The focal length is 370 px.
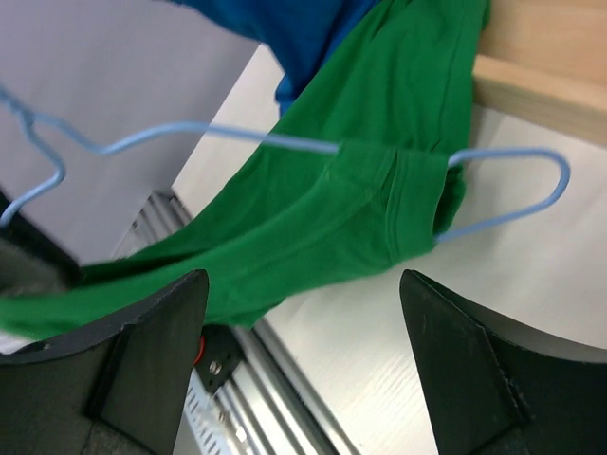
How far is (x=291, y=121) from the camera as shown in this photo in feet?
1.15

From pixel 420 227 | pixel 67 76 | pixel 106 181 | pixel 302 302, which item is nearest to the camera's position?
pixel 420 227

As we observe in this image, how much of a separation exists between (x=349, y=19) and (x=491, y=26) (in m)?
0.14

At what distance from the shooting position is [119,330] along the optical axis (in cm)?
8.7

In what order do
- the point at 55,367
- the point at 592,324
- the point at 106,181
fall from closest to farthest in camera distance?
the point at 55,367
the point at 592,324
the point at 106,181

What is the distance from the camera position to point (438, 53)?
30.3 cm

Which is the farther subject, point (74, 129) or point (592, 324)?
point (74, 129)

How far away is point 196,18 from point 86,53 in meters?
0.17

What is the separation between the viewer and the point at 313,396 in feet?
1.16

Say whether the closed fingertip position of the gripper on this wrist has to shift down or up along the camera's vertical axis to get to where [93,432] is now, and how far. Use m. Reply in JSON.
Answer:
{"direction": "down", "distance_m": 0.020}

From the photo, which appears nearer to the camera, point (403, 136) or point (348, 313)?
point (403, 136)

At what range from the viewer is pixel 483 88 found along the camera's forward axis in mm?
304

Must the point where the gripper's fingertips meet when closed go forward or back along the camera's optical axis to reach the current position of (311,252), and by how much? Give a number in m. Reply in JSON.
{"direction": "forward", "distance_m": 0.080}

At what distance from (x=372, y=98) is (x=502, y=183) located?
13.1cm

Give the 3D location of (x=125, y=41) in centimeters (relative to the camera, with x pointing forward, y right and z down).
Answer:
(54.8, -27.1, -28.4)

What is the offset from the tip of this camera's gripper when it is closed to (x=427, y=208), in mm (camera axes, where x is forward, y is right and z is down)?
(60, 69, -33)

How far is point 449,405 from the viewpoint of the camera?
0.329 ft

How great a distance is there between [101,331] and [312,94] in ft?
1.00

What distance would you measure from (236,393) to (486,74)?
396mm

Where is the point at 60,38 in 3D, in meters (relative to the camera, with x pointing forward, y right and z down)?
(0.504, -0.339, -0.266)

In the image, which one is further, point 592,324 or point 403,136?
point 403,136

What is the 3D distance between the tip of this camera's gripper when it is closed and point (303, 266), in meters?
0.09

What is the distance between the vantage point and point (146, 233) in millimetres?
662

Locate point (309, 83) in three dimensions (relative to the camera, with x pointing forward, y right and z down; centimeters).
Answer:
(35.0, 0.2, -14.0)

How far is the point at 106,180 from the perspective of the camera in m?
0.64

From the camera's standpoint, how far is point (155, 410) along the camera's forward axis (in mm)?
98

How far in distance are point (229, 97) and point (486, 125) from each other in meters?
0.43
